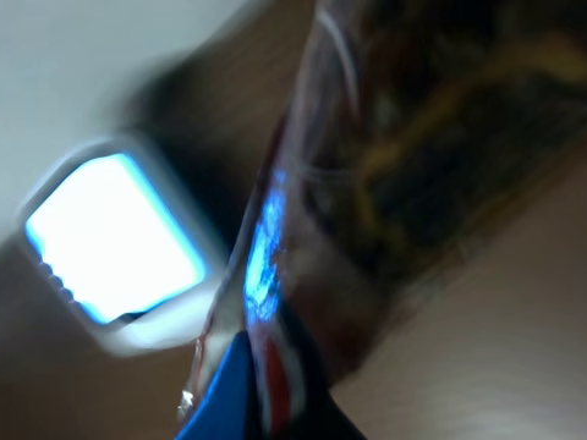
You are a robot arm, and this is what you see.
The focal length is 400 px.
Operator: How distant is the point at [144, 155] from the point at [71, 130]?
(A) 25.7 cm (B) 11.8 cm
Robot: B
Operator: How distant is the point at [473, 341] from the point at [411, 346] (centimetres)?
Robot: 2.7 cm
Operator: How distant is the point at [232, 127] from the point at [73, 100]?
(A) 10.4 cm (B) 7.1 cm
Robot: A
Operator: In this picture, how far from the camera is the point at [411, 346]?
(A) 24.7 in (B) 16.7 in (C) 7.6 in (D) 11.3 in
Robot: C
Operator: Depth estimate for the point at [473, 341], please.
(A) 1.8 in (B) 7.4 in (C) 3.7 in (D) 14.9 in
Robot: B
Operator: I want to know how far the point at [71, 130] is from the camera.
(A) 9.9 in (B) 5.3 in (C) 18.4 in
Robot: A
